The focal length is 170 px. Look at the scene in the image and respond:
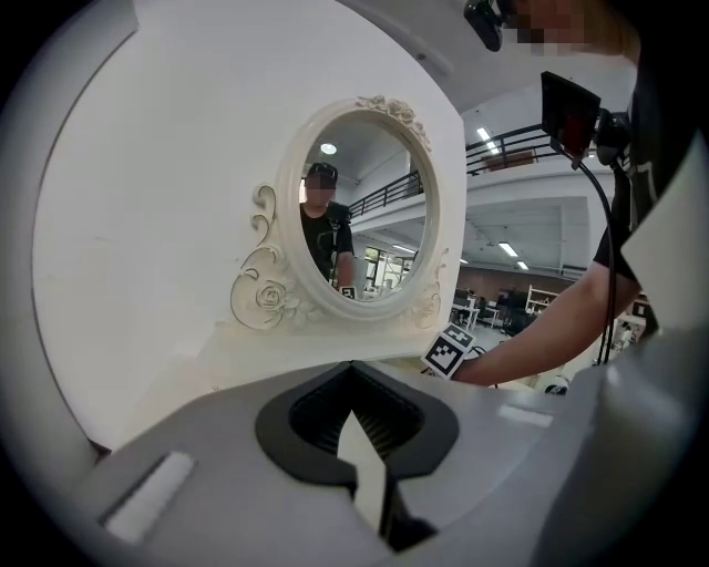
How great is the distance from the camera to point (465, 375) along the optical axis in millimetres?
240

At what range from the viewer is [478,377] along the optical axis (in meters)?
0.228

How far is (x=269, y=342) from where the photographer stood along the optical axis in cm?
33.6

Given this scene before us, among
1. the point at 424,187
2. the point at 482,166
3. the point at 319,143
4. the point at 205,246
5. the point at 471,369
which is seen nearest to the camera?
the point at 471,369

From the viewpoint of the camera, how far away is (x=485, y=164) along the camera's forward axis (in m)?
2.075

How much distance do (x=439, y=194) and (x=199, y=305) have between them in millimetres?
779

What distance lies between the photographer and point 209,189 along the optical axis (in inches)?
10.84

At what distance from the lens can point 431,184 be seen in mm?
520

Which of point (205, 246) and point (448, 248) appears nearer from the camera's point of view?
point (205, 246)

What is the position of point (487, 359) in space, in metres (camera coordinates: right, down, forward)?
(0.242, 0.137, 0.230)

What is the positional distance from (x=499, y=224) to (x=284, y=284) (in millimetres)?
4238

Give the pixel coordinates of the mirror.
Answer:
(366, 209)

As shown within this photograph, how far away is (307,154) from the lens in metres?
0.316

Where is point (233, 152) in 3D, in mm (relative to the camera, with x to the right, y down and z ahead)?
(-267, -295, 277)

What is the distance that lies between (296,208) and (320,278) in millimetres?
160

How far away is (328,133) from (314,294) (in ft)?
1.326

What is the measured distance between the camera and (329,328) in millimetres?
415

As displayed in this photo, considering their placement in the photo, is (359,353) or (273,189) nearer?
(273,189)
